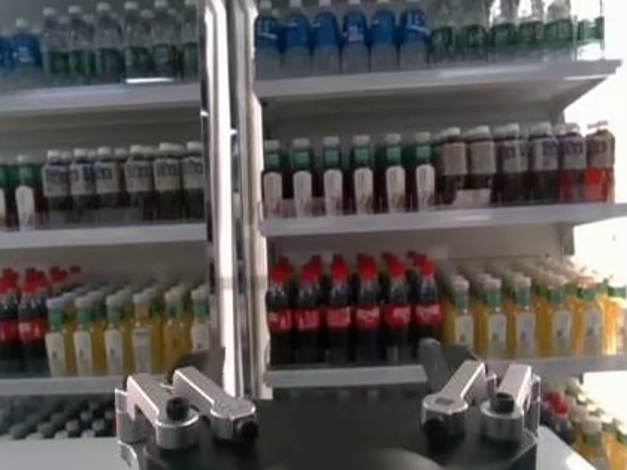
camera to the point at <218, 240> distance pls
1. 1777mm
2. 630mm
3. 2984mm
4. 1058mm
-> 4
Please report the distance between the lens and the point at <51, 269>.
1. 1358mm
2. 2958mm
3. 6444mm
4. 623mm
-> 1
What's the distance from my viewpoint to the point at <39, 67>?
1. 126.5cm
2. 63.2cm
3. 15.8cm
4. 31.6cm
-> 1
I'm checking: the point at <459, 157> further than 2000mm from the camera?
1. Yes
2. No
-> 2
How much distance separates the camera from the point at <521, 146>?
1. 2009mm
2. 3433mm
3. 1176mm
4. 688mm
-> 3
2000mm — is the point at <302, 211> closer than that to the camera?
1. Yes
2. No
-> 1
